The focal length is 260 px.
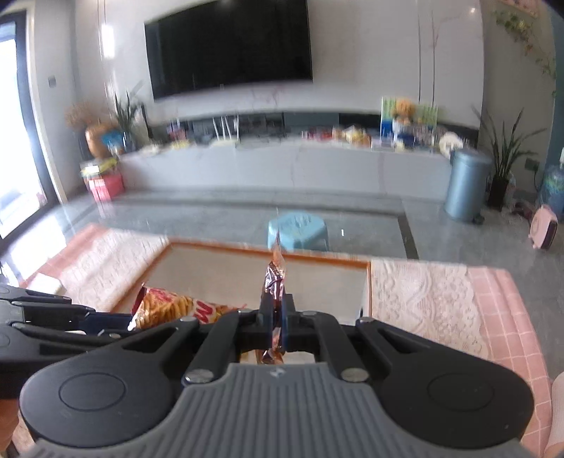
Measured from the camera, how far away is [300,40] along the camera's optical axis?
1.250 metres

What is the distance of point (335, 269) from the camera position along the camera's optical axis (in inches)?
12.69

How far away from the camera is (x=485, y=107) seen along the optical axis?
3.981 ft

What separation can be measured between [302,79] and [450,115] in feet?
3.326

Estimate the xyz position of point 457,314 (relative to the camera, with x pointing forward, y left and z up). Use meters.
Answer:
(0.348, -0.292, -0.124)

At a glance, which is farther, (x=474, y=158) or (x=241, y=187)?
(x=241, y=187)

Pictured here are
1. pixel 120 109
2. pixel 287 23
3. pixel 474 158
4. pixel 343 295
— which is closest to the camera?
pixel 343 295

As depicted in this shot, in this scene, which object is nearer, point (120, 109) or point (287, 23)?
point (287, 23)

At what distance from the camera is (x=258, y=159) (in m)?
1.621

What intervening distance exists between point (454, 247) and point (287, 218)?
843mm

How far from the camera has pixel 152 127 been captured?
6.297ft

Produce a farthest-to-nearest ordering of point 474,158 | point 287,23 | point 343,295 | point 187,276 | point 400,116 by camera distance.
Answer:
point 400,116
point 287,23
point 474,158
point 187,276
point 343,295

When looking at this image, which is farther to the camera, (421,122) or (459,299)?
(421,122)

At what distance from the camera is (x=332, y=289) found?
342 millimetres

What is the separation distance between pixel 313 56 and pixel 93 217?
1.959 metres

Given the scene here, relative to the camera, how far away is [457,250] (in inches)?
42.72

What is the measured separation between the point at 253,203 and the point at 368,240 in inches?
28.63

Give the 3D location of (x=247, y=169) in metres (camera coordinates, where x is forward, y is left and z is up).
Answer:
(1.680, 0.204, 0.446)

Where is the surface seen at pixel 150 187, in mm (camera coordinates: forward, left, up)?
(1935, 1036, 407)

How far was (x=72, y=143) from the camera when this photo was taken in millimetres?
1960

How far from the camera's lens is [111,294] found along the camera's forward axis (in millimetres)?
440

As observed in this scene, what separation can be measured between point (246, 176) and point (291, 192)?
0.316 m

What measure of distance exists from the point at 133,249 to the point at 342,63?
1560 mm
